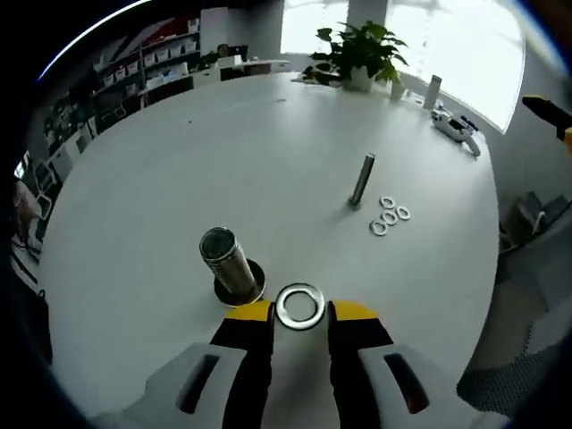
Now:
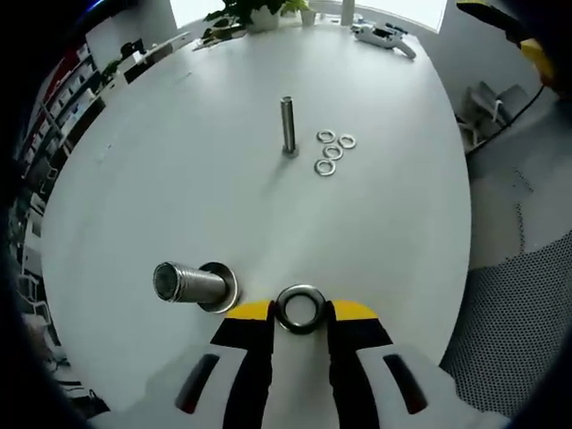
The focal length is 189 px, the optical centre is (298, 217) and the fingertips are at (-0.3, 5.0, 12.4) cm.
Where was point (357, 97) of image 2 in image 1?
[421, 179]
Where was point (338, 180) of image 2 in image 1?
[386, 242]
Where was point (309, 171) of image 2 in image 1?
[364, 226]
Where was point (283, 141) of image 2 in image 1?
[352, 192]
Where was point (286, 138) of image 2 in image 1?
[356, 189]
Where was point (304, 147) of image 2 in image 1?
[366, 204]
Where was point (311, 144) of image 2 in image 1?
[373, 204]
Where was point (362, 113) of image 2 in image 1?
[422, 193]
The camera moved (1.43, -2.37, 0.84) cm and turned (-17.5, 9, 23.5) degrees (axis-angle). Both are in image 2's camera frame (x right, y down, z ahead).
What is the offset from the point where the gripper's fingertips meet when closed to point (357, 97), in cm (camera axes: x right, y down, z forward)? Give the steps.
In image 1: (421, 179)
Lens distortion: too large to triangulate
Estimated depth: about 21.8 cm
Right of the camera: about 8.3 cm
Down from the camera: about -16.9 cm
Offset = (right, down, depth) - fingertips = (8.3, -16.9, 21.8) - (-0.3, 5.0, 12.4) = (8.6, -21.9, 9.4) cm
Between the fingers? no
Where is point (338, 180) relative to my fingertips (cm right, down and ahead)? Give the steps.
In image 1: (386, 242)
Lens distortion: small
With the camera's turn undone = (386, 242) rotated by (17.5, -9, -23.5) degrees = (346, 155)
Parallax in y = 155 - 180 = -25 px
Pixels from centre = 155 - 217 = -62 px
Depth = (focal length * move down - pixels from centre * move ahead) / parallax = (189 * (-2.37) - (-62) * 0.84) / (-25) = (-447.93 - (-52.08)) / (-25) = -395.85 / (-25) = 15.8 cm
Right of the camera = (x - centre x) * depth / focal length = (338 - 298) * 15.8 / 189 = 3.3 cm
Down from the camera = (y - centre y) * depth / focal length = (180 - 217) * 15.8 / 189 = -3.1 cm
Offset = (right, down, depth) - fingertips = (3.3, -3.1, 15.8) - (-0.3, 5.0, 12.4) = (3.6, -8.1, 3.4) cm
Between the fingers? no
